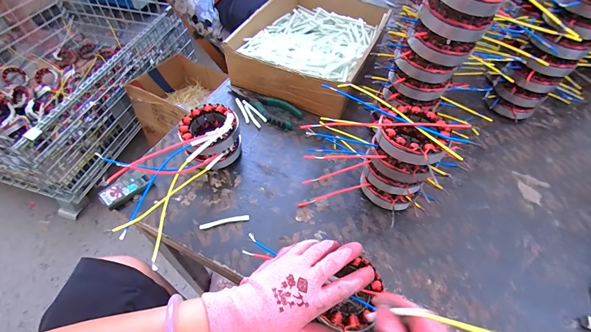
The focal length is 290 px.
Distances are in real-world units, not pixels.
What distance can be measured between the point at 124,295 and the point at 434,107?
486mm

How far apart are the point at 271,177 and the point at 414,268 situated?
0.237 meters

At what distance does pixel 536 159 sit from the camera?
519 millimetres

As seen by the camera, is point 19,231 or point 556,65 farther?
point 19,231

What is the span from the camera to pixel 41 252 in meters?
0.913

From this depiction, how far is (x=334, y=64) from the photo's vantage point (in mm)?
524

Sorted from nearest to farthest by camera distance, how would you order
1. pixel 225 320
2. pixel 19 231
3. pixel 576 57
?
1. pixel 225 320
2. pixel 576 57
3. pixel 19 231

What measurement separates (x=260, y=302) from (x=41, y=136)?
822 mm

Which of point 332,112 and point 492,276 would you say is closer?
point 492,276

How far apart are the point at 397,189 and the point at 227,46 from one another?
0.371 m

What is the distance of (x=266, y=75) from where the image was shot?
1.759 feet

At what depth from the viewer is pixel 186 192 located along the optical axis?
1.424ft

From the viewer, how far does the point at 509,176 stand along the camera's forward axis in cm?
49.0

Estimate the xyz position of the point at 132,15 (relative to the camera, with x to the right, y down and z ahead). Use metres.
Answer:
(-0.712, -0.662, 1.279)

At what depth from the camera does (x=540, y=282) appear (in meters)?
0.388

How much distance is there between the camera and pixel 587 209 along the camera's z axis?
0.455 metres

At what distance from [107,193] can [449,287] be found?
18.61 inches

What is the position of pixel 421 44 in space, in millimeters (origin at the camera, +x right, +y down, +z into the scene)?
(170, -165, 395)

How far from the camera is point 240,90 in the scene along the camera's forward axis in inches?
21.93

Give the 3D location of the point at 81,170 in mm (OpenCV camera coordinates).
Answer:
(-686, 13, 946)

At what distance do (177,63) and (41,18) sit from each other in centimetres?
76.2

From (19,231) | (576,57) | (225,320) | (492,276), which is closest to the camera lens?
(225,320)

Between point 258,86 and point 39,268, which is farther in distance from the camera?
point 39,268
